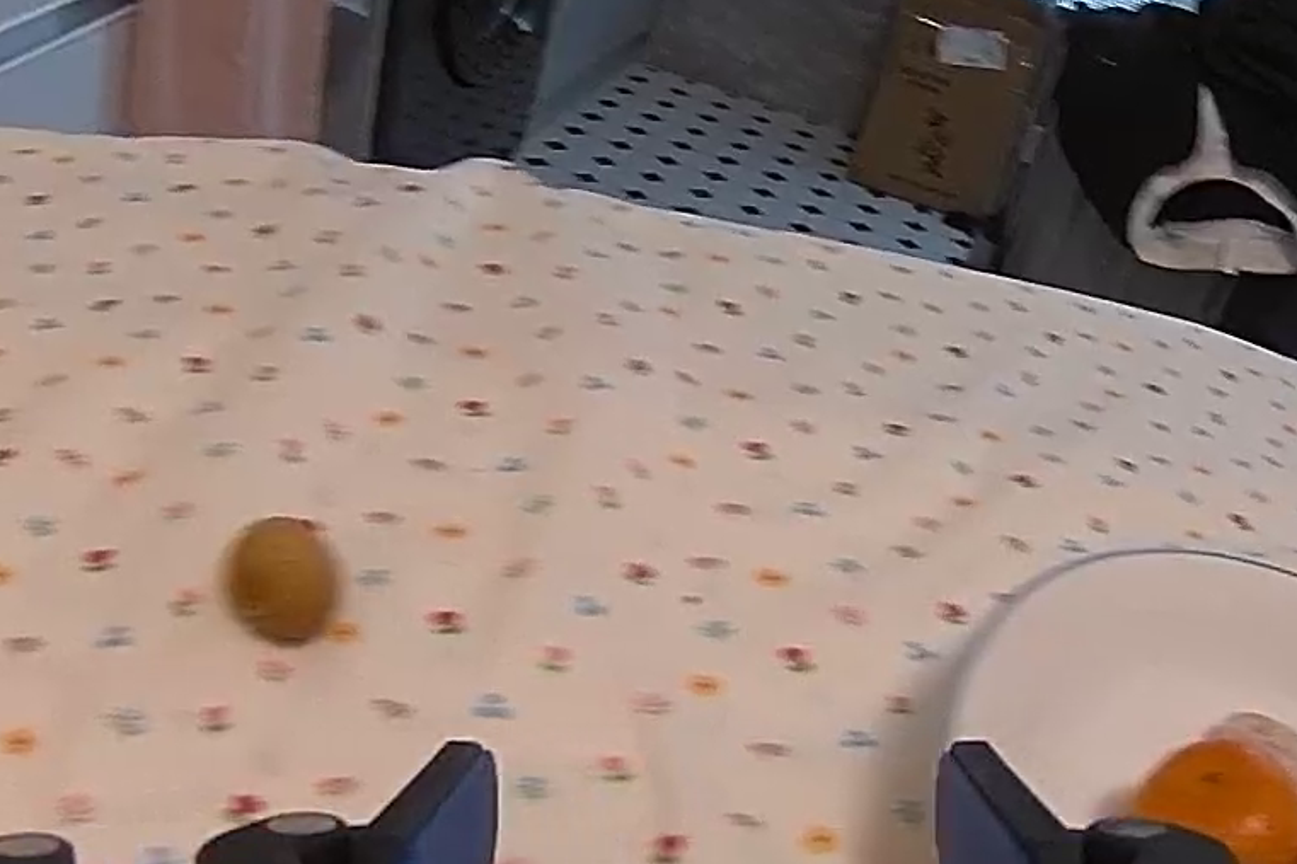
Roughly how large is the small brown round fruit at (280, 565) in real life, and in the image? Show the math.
True span ≈ 2.8 cm
Endpoints: (280, 518), (280, 643)
Span in pixels = 643 - 518 = 125 px
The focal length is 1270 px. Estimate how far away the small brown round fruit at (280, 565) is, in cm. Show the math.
Depth = focal length * true span / span in pixels = 1270 * 2.8 / 125 = 28.4 cm
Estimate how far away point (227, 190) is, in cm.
43.1
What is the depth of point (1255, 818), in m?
0.253
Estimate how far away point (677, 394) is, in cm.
39.4
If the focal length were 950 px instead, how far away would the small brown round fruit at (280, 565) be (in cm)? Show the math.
Depth = focal length * true span / span in pixels = 950 * 2.8 / 125 = 21.3 cm
